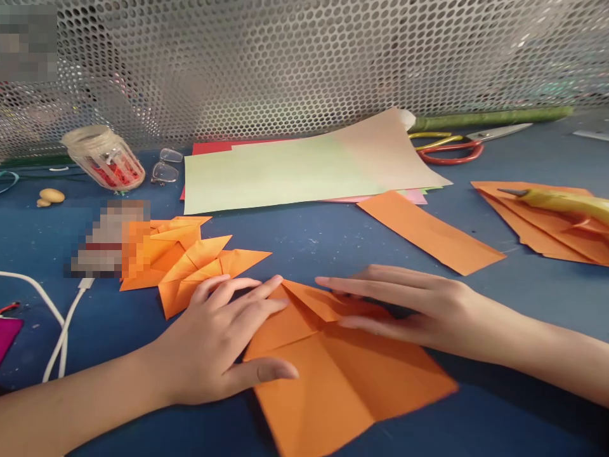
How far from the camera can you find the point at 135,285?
0.182m

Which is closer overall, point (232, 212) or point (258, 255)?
point (258, 255)

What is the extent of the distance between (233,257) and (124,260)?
0.465ft

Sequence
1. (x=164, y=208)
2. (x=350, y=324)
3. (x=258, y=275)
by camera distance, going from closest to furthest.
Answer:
(x=350, y=324) → (x=258, y=275) → (x=164, y=208)

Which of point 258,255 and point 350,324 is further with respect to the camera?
point 258,255

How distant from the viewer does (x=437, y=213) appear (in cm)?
35.1

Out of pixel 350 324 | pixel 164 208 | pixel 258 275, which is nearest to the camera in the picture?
pixel 350 324

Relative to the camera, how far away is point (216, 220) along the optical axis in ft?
0.891

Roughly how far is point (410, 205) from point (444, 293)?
0.195 metres

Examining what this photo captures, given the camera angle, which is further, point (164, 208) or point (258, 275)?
point (164, 208)

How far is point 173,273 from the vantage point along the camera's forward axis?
0.185 m

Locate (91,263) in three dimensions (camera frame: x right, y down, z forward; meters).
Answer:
(-0.268, 0.063, 0.185)

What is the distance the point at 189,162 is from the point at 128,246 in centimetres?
25.0

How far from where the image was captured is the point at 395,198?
352 mm

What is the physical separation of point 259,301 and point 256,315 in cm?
1.5

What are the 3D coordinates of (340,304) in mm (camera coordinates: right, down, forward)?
(29, 95, 218)

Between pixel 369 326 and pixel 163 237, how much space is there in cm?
23.8

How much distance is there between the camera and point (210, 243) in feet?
0.734

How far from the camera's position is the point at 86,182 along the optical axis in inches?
10.52

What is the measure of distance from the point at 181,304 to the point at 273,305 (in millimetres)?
95

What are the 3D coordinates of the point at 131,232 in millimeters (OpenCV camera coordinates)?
(-207, 7, 194)

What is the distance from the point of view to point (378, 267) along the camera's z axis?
0.223 m

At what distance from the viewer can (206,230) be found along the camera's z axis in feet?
0.839
